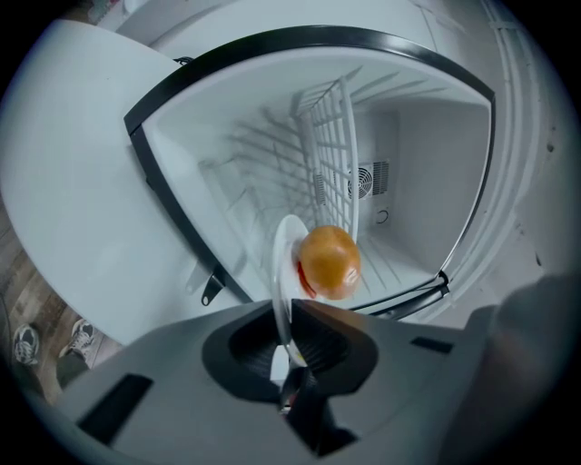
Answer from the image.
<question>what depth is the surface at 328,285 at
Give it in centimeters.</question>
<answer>12.2</answer>
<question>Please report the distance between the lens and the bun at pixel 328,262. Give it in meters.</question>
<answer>0.121</answer>
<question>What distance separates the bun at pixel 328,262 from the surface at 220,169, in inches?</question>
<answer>7.3</answer>
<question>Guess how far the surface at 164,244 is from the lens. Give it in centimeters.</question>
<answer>12.4</answer>
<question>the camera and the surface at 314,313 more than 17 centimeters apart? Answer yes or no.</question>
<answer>no</answer>
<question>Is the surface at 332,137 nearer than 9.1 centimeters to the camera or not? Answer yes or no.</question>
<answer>no</answer>
